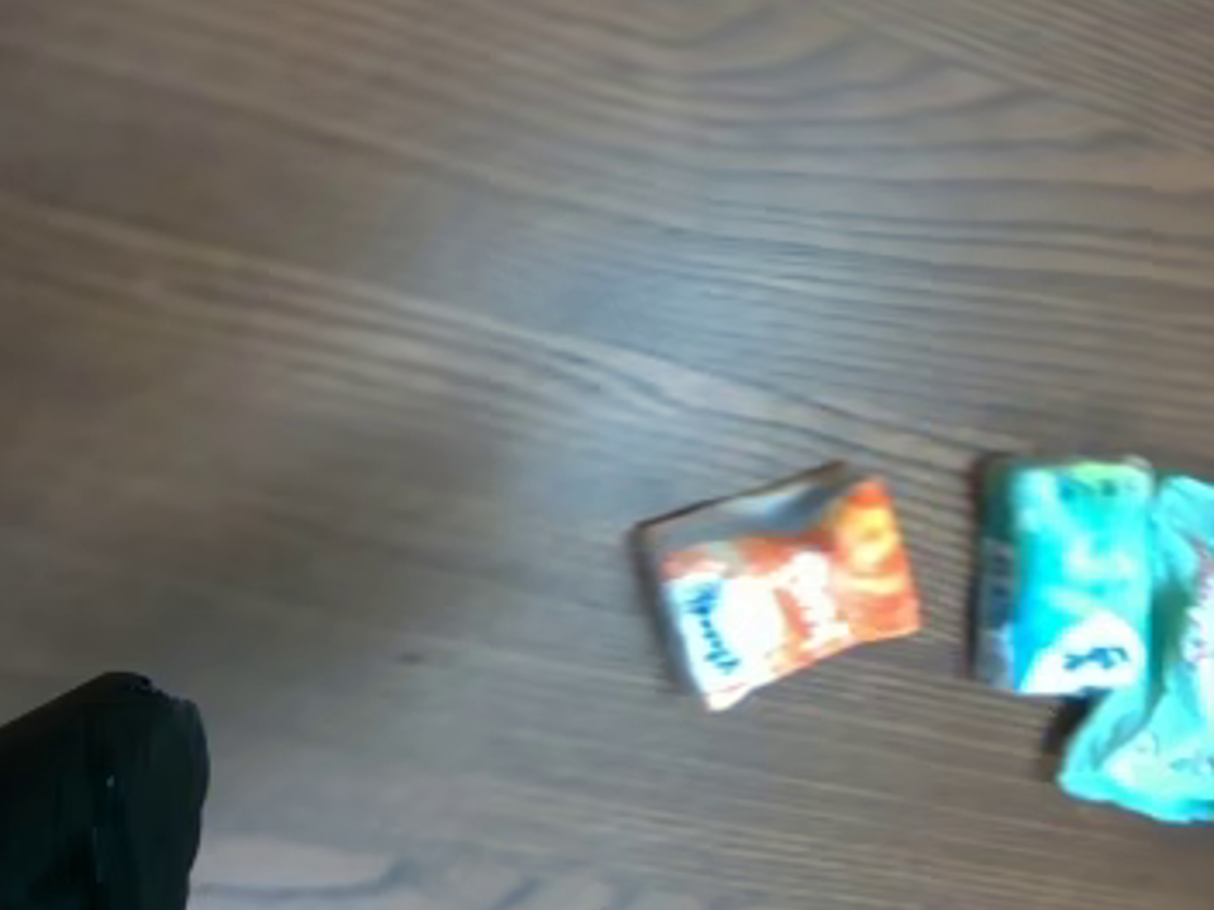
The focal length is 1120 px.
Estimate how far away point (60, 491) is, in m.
0.306
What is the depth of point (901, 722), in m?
0.371
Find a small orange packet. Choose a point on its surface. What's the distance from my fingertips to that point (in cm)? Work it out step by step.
Where the fingertips would meet: pixel (705, 743), depth ≈ 9.5 cm
Small orange packet: pixel (774, 563), depth ≈ 32.5 cm
Forward = object depth - fingertip depth = 32.5 - 9.5 = 23.0 cm
Right of the fingertips ≈ 1.8 cm
Down from the fingertips ≈ 2.9 cm
Total distance = √(forward² + right² + down²) = √(23.0² + 1.8² + 2.9²) = 23.3 cm
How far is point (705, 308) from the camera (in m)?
0.355
